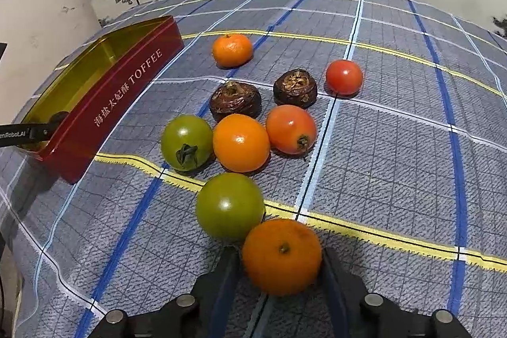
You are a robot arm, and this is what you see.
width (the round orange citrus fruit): 0.04 metres.
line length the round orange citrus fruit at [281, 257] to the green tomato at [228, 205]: 0.04 metres.
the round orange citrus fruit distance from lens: 0.10 metres.
